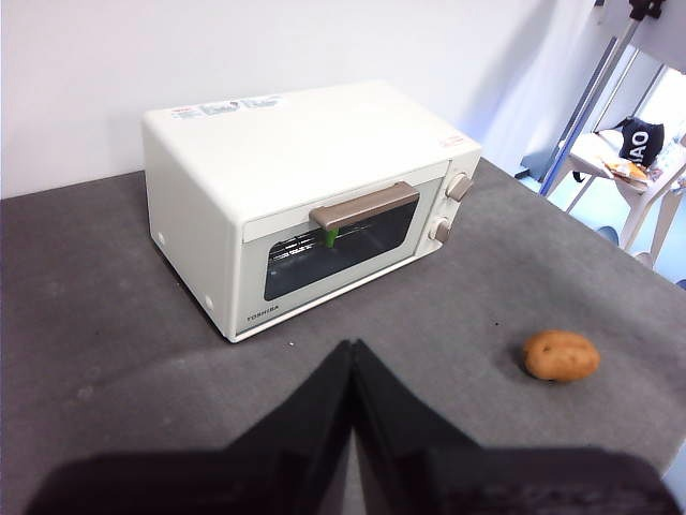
Prompt: What's the camera's distance to the potato at <560, 357>? In centimeters, please. Roughly is fine.
Response: The depth is 59 centimetres.

Prompt: What's the depth to point <349, 171>? In centimeters, please. Roughly is fine.
Response: Roughly 52 centimetres.

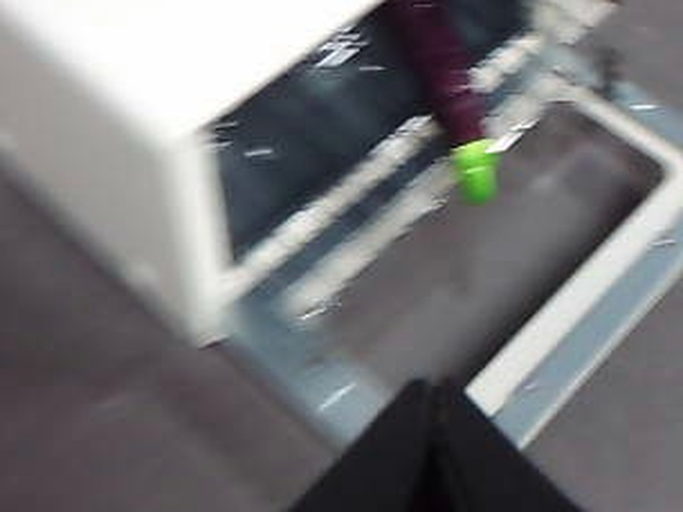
Prompt: What's the camera's distance to the eggplant at <436, 77>? In centimeters, please. Roughly is fine.
Response: The depth is 54 centimetres.

Prompt: What's the depth to point <551, 450>? In centimeters, please. Roughly is fine.
Response: Roughly 54 centimetres.

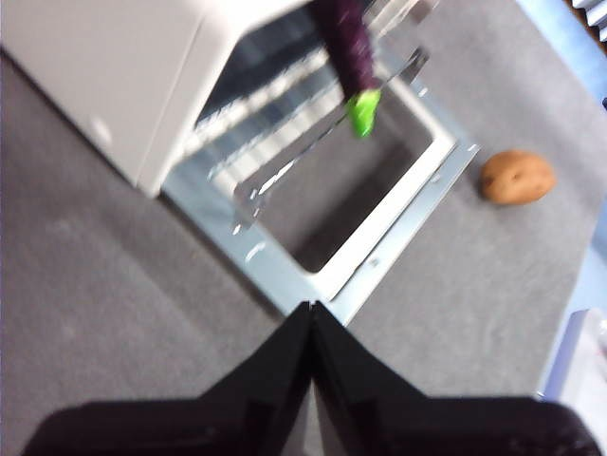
Prompt: What's the camera's distance to the eggplant at <345, 46>? In centimeters, please. Roughly is fine.
Response: The depth is 32 centimetres.

Prompt: What's the depth to point <71, 353>? In centimeters, please. Roughly is fine.
Response: Roughly 27 centimetres.

